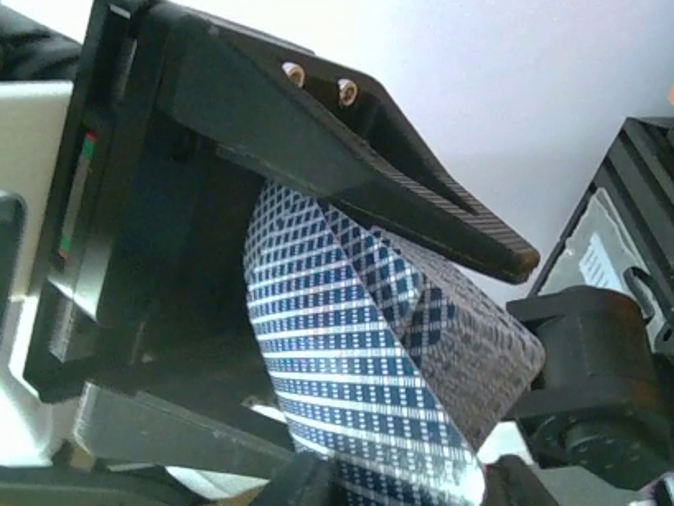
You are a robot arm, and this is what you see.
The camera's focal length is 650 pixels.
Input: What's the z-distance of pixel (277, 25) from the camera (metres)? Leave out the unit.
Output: 0.528
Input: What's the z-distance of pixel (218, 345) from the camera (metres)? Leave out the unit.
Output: 0.168
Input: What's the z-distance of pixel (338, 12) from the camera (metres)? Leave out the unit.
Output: 0.518
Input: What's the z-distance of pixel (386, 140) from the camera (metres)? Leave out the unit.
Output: 0.159
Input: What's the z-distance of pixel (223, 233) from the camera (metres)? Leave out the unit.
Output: 0.157
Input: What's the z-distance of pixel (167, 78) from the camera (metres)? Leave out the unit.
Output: 0.130
